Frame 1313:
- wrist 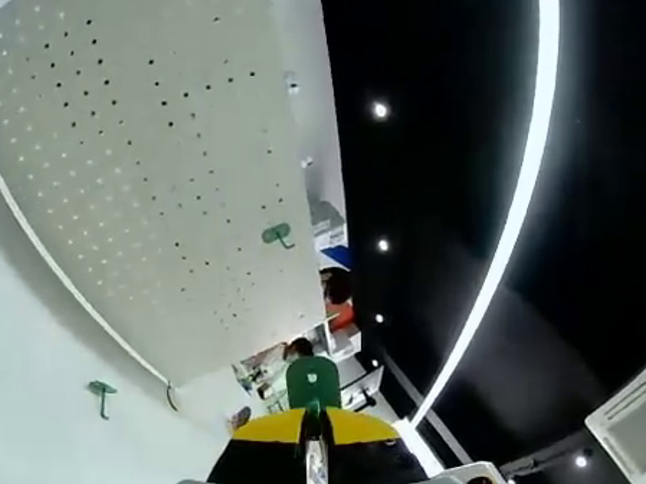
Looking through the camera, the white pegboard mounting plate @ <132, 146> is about 0.279 m away.
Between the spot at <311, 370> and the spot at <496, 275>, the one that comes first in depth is the spot at <311, 370>.
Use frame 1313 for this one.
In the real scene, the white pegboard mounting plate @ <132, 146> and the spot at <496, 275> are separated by 2.227 m, point to point.
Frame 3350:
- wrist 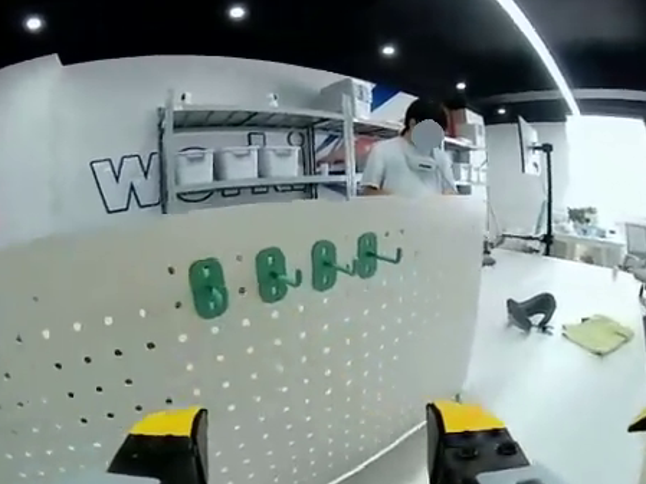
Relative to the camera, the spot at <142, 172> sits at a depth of 2.135 m.
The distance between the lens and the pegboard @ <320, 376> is 0.279 m.
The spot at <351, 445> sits 0.327 m from the camera.
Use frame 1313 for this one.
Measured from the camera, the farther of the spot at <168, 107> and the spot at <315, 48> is the spot at <315, 48>.
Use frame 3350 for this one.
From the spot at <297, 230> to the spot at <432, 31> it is 3.530 m.
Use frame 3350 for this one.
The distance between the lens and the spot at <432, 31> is 2.592 m.
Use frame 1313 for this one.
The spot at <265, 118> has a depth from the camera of 0.344 m.
